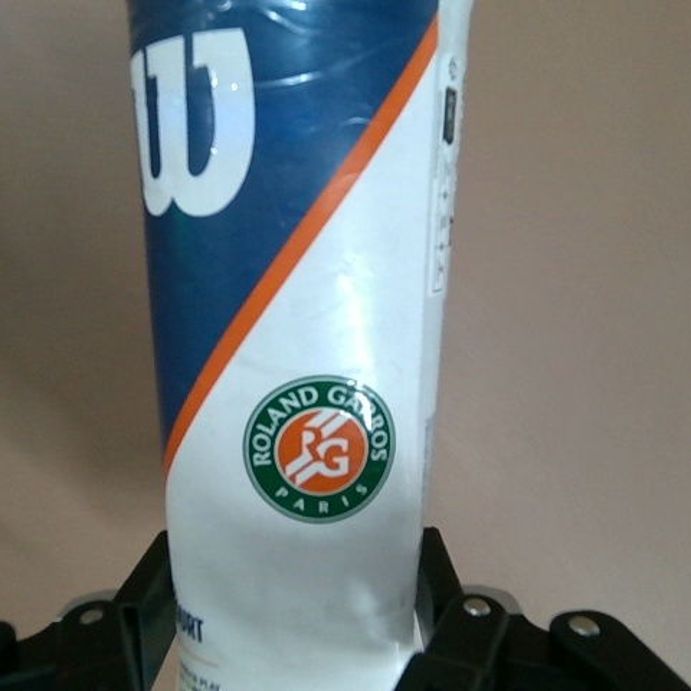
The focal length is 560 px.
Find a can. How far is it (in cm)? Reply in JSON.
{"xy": [291, 330], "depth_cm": 10.3}
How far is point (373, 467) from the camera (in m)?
0.113
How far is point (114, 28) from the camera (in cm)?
23.1
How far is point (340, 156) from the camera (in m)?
0.095
